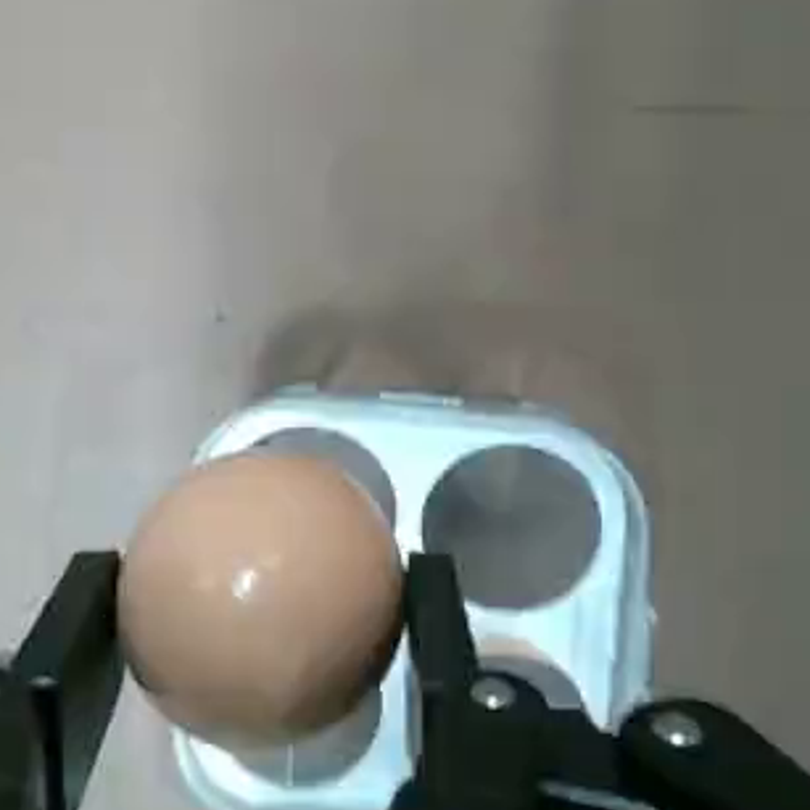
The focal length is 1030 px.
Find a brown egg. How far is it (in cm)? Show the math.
Pixel: (259, 568)
Opposite edges: (259, 452), (259, 745)
Apparent size = 745 − 452 = 293 px
Physical size ≈ 4.0 cm
Distance = focal length × physical size / apparent size = 1030 × 4.0 / 293 = 14.1 cm
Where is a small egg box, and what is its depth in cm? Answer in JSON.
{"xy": [489, 484], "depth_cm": 24.8}
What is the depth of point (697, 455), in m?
0.261
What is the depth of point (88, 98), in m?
0.268
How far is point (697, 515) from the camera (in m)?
0.262
